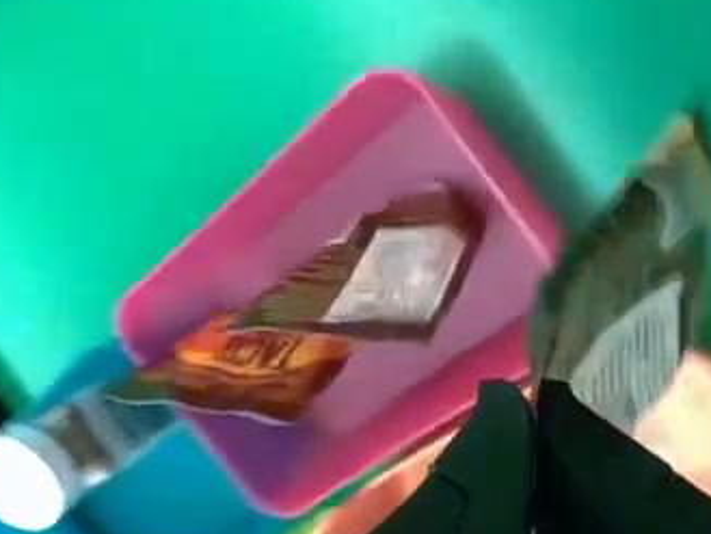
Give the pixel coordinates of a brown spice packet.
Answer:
(627,301)

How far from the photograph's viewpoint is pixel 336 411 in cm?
37.4

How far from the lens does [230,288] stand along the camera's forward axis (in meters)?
0.371

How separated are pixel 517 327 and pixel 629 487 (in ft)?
0.837

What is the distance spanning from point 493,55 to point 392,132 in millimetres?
57

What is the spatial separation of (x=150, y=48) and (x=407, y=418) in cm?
22.0

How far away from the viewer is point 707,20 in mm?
265

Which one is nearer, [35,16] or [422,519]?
[422,519]

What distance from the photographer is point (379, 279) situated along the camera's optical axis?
0.257 metres

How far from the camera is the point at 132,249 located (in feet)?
1.319

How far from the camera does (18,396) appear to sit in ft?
1.527

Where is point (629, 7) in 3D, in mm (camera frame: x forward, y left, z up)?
(275, -112, 106)

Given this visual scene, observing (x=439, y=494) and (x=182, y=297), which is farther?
(x=182, y=297)

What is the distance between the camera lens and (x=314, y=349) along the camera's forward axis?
10.88 inches

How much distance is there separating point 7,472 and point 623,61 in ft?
1.030

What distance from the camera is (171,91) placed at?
0.367 meters

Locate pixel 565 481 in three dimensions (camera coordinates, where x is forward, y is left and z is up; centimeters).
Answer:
(7.4, -2.3, -2.4)

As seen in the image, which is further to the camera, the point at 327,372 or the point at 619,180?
the point at 619,180
